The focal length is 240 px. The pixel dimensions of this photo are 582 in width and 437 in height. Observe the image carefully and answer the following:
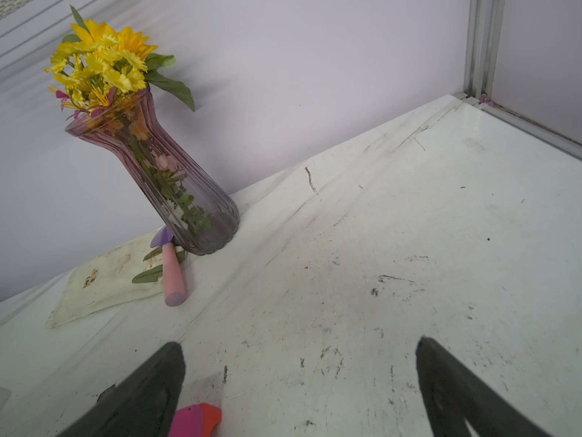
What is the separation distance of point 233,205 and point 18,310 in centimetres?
49.1

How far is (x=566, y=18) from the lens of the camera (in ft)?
0.928

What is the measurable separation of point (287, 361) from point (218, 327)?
0.099 metres

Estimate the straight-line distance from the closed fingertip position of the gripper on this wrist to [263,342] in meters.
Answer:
0.188

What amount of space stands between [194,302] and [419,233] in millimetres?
296

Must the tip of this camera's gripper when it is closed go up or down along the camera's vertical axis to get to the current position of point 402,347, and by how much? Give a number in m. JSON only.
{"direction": "down", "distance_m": 0.057}

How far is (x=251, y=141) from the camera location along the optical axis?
43.6 cm

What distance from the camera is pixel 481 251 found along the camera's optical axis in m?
0.238

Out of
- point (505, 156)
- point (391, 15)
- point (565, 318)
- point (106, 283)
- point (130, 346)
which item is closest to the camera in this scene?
point (565, 318)

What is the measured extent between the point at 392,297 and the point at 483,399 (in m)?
0.190

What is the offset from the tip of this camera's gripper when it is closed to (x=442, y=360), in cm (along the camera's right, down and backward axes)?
(4.7, -0.5, 1.7)

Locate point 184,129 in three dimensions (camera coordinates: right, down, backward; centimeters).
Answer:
(-17.7, -14.0, -41.1)

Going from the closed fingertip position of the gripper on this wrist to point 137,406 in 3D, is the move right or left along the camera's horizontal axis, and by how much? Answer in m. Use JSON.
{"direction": "left", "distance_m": 0.045}

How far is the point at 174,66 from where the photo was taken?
0.358m

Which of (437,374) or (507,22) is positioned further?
(507,22)

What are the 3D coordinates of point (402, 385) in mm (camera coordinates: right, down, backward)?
(90, 124, -198)

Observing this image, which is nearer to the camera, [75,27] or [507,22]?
[75,27]

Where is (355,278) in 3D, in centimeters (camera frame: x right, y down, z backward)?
(7.1, 6.1, -27.0)

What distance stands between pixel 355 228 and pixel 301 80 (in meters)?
0.244

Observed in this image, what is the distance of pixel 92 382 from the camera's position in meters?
0.317

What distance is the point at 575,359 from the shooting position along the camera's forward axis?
17.0 cm

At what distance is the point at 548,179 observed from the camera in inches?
10.06

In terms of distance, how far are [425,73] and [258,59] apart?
284 millimetres

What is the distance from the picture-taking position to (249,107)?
0.404 m

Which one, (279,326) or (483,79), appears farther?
(483,79)

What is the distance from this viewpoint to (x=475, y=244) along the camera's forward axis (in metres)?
0.243

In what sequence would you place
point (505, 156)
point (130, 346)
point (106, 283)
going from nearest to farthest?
point (505, 156) < point (130, 346) < point (106, 283)
